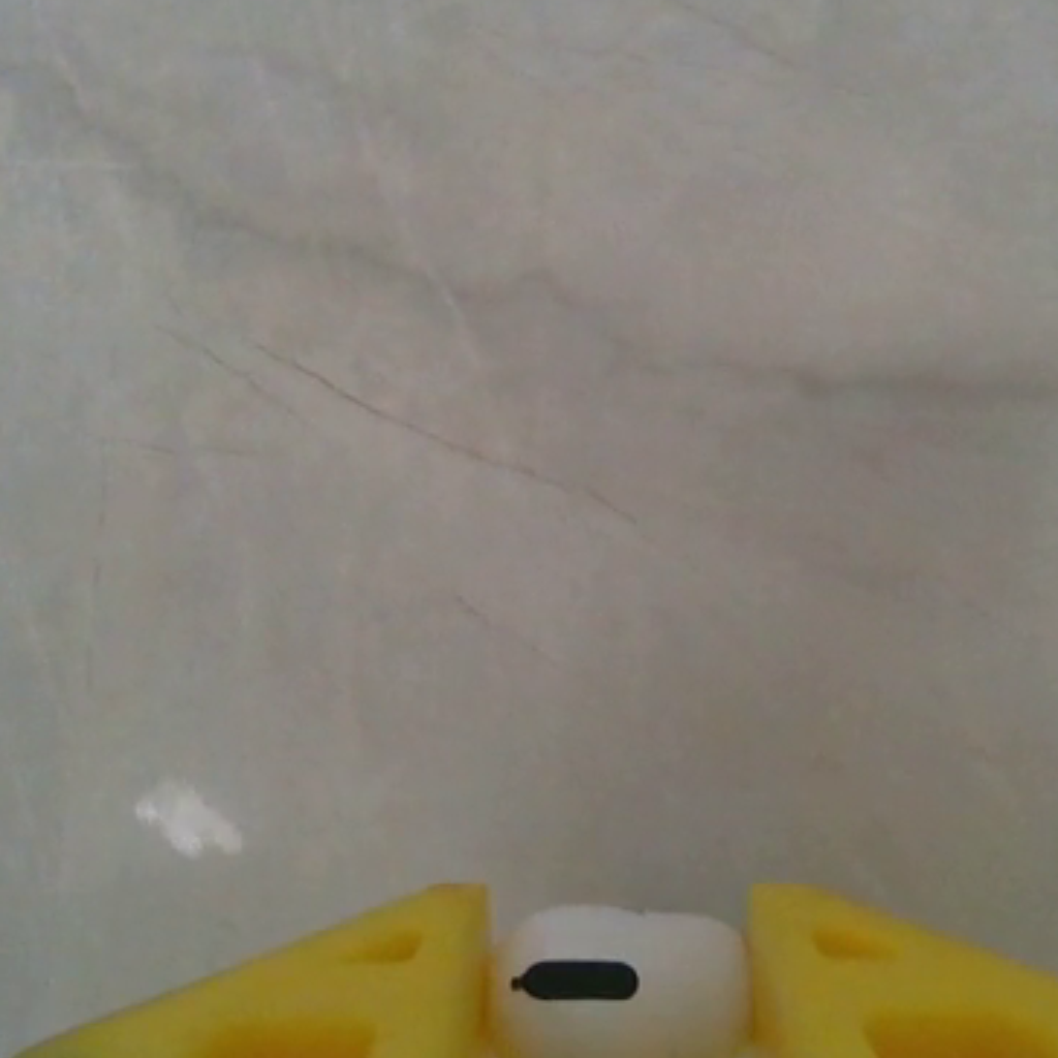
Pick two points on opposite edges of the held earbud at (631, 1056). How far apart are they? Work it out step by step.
Real size ≈ 1.6 cm
Opposite edges: (498, 1056), (739, 1056)
Apparent size = 739 − 498 = 241 px
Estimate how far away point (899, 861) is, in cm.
10.5
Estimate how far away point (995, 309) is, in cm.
10.1
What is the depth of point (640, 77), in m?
0.107
